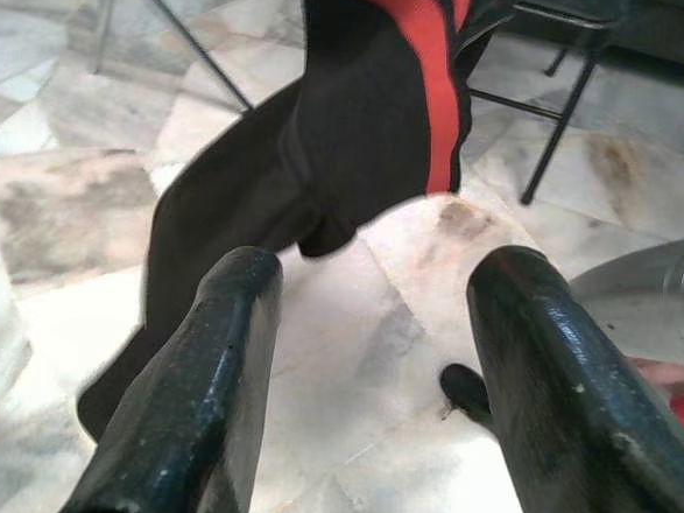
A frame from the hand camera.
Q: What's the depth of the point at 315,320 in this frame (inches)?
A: 33.8 inches.
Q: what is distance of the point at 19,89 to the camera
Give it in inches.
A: 41.7 inches.
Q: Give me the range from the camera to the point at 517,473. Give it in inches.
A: 3.2 inches.
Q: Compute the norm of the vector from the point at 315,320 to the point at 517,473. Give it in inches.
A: 31.0 inches.
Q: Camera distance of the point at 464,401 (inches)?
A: 30.1 inches.
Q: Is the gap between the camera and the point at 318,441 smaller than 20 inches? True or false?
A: False.
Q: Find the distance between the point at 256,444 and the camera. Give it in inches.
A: 3.2 inches.
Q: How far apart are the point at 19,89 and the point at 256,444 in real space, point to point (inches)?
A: 50.4 inches.
